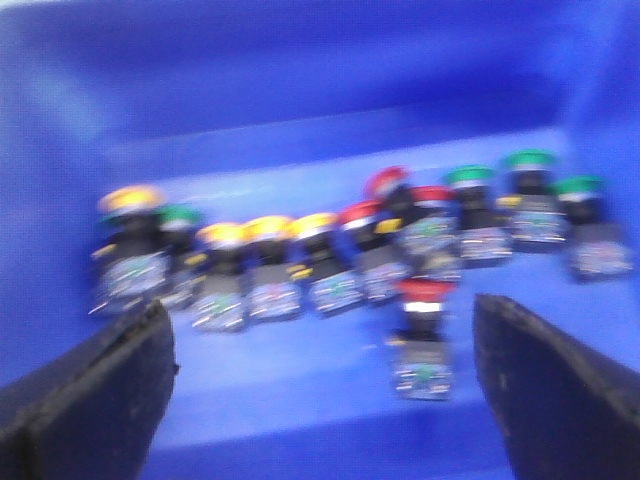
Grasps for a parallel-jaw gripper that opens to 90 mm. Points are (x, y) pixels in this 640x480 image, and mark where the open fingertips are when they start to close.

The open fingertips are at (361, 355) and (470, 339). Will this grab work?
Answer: Yes

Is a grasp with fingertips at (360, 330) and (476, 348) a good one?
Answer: Yes

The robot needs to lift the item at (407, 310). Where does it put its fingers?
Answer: [[373, 340], [458, 345]]

